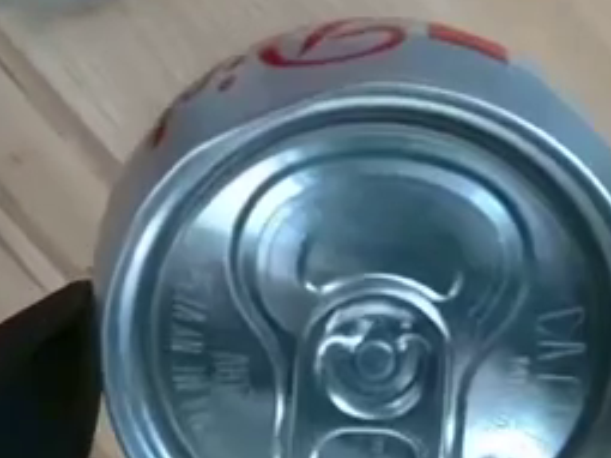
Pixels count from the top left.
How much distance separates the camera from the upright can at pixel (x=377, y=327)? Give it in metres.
Approximately 0.091 metres
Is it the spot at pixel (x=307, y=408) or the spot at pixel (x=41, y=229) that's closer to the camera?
The spot at pixel (x=307, y=408)
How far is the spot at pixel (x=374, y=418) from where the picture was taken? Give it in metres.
Approximately 0.093 metres
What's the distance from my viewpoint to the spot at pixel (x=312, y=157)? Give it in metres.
Approximately 0.086 metres
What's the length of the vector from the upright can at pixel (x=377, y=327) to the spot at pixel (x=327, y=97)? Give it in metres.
Approximately 0.027 metres
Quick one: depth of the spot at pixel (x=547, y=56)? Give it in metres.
Approximately 0.329 metres
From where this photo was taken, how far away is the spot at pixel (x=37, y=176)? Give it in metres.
Approximately 0.352 metres
